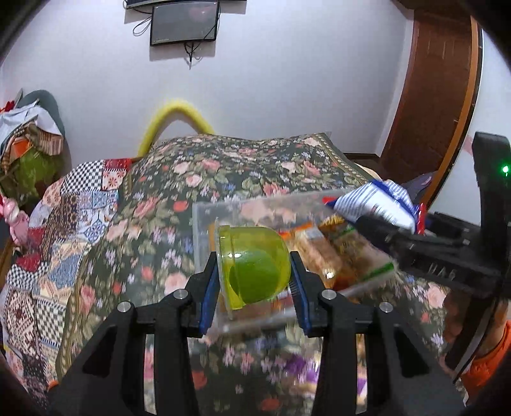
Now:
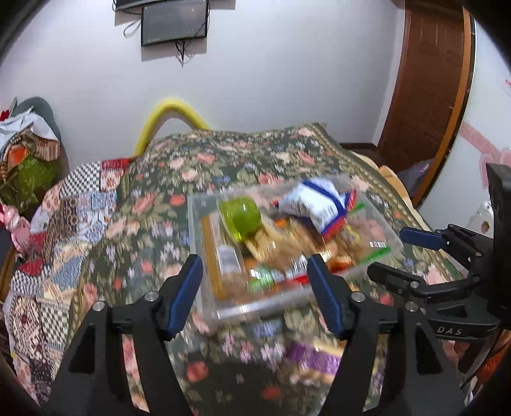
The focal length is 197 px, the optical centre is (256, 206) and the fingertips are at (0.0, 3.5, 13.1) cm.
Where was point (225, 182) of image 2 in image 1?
[230, 190]
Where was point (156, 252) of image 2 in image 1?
[157, 258]
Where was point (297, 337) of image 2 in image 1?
[298, 351]
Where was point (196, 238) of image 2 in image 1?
[200, 246]
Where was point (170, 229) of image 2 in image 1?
[172, 236]
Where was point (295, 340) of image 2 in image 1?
[296, 354]
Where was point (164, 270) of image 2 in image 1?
[165, 278]
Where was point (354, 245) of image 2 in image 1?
[357, 260]
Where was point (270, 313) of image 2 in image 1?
[271, 325]
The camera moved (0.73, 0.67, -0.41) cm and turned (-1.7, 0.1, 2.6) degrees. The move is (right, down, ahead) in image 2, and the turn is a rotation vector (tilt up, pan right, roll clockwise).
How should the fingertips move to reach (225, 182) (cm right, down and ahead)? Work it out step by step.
In image 1: (230, 190)
Lens distortion: small
With the camera's turn undone = (230, 190) rotated by (1.7, -0.1, -2.6) degrees = (229, 185)
Shift in x = 229 - 225 = 4 px, too small to triangulate
Estimated depth: about 36.7 cm
Right of the camera = (x - centre x) * depth / focal length = (225 - 256) * 36.7 / 197 = -5.8 cm
Down from the camera = (y - centre y) * depth / focal length = (182 - 206) * 36.7 / 197 = -4.5 cm
Offset = (right, down, depth) - fingertips = (-5.8, -4.5, 36.7) - (0.0, 3.5, 13.1) = (-5.8, -8.0, 23.6) cm
Between the fingers? no
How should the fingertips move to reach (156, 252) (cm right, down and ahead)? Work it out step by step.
In image 1: (157, 258)
Lens distortion: too large to triangulate
Estimated depth: about 25.7 cm
Right of the camera: about -14.6 cm
Down from the camera: about 6.7 cm
Offset = (right, down, depth) - fingertips = (-14.6, 6.7, 25.7) - (0.0, 3.5, 13.1) = (-14.6, 3.2, 12.6) cm
Between the fingers? no
